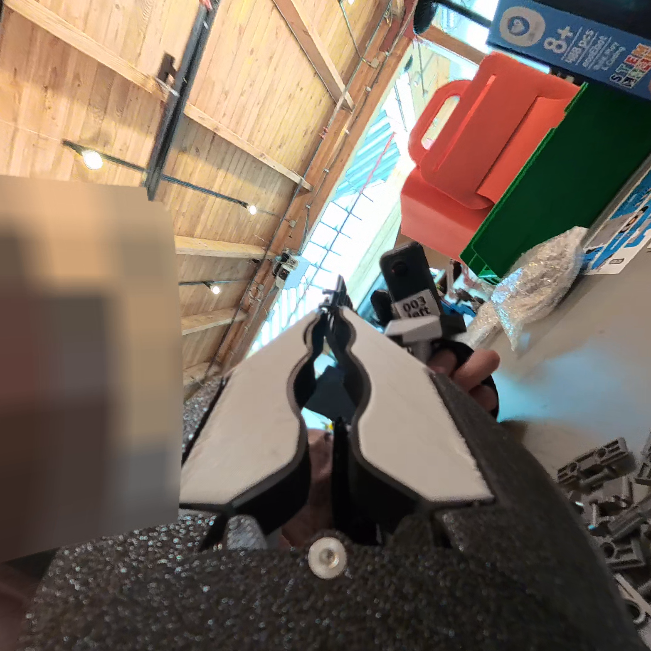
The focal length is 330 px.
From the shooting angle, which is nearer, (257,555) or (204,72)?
(257,555)

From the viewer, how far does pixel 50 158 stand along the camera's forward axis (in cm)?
245.0

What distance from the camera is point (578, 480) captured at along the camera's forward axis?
0.16 m

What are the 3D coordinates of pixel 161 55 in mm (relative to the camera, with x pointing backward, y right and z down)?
(-2692, -1232, -2019)

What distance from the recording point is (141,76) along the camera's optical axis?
2.39 meters

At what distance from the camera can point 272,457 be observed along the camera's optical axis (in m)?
0.07

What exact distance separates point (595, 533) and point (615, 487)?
24 mm

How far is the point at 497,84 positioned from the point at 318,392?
118.5cm

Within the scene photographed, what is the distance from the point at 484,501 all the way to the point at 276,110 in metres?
4.83

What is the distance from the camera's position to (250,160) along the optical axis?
4277mm

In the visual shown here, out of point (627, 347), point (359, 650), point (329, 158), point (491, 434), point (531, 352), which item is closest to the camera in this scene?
point (359, 650)

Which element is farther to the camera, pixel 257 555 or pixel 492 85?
pixel 492 85

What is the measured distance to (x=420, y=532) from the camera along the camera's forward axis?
2.18 inches

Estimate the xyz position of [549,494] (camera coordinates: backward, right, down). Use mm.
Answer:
(-62, 43, 33)

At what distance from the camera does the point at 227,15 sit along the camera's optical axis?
297.0cm

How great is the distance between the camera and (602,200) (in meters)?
0.40

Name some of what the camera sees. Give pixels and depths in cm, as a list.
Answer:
- grey table (624, 355): 19.7 cm
- green bin (580, 169): 40.2 cm
- orange case (473, 131): 62.1 cm
- plastic bag (538, 286): 32.7 cm

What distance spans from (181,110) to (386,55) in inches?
138.89
